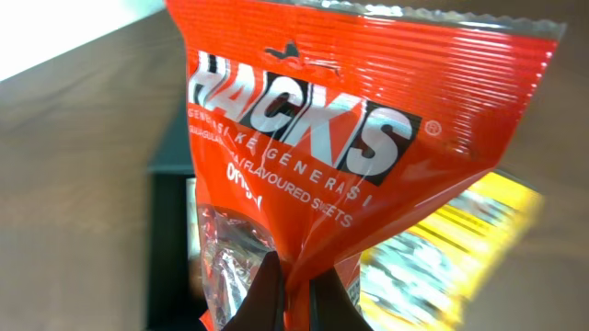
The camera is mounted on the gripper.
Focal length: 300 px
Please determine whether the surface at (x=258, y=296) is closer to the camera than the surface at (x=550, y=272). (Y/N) Y
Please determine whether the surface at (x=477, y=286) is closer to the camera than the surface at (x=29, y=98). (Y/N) Y
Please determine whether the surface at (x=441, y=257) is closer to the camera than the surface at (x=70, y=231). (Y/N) Y
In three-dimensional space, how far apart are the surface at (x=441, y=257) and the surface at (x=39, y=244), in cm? 76.6
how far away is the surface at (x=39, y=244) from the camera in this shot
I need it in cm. 62.7
